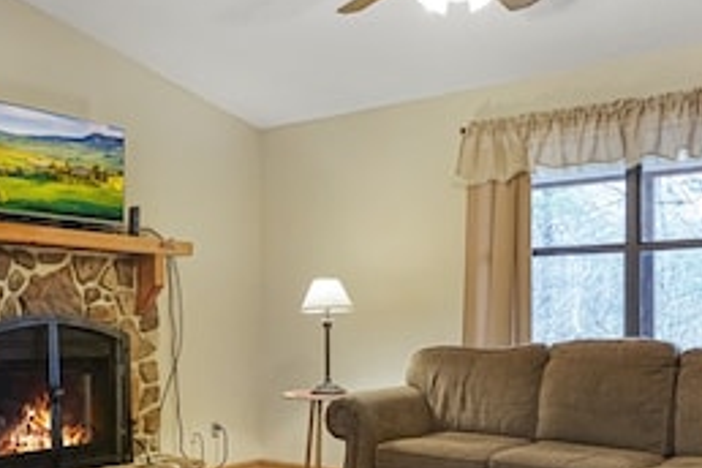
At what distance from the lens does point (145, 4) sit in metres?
4.54

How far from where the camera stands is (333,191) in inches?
228

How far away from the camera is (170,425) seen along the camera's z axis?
523 cm

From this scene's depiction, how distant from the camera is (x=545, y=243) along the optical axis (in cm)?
505

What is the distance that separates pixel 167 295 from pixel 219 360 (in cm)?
65

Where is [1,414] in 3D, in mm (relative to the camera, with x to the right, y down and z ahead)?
(-1794, 927, 4198)

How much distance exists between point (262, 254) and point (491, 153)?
1825 mm

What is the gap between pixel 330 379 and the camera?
18.4 feet

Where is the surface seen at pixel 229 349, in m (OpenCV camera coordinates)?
(-0.83, 0.79, 5.76)

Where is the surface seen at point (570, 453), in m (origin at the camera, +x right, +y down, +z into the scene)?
(0.95, 0.98, 3.98)

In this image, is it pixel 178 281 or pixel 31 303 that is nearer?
pixel 31 303

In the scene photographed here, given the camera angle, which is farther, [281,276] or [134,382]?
[281,276]

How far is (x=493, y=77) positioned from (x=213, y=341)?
2.36 meters

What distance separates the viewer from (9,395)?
4260mm

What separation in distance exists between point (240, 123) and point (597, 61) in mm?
2309

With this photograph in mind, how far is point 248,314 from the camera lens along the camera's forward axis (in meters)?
5.95

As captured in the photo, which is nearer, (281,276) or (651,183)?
(651,183)

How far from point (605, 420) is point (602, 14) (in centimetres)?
191

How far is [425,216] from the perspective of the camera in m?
5.39

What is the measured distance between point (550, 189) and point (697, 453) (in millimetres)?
1650

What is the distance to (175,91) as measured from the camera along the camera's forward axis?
18.0ft
